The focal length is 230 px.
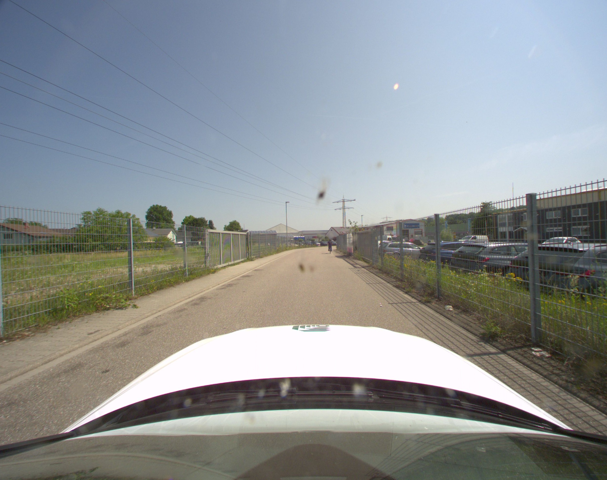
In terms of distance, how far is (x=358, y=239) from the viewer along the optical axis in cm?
1831

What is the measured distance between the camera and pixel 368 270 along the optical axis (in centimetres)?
1106

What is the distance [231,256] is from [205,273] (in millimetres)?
4292

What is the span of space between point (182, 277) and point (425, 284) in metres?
7.94

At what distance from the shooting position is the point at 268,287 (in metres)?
7.27

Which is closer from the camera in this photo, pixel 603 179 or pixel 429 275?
pixel 603 179

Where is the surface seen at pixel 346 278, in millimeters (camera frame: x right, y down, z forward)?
(1539, 1538, 8967)

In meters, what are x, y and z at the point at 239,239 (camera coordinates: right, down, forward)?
(-4.65, 0.06, 15.46)

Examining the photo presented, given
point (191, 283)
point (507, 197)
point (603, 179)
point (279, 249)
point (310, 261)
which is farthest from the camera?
point (279, 249)

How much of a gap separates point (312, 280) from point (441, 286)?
14.3 ft

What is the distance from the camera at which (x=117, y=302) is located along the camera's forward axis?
5.12 meters

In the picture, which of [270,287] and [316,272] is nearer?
[270,287]

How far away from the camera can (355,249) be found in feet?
61.8

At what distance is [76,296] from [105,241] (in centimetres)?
3726

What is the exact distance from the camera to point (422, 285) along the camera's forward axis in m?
6.08

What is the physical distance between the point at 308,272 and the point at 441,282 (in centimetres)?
597

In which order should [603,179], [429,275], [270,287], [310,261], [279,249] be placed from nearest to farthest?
[603,179] → [429,275] → [270,287] → [310,261] → [279,249]

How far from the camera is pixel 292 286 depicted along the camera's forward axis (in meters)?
7.40

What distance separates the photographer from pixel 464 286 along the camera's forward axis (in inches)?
194

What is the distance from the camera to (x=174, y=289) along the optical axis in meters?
6.93

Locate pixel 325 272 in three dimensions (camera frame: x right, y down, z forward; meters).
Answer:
(0.84, 1.56, 10.58)

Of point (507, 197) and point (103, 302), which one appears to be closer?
point (507, 197)

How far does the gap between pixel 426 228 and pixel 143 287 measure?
8.02m
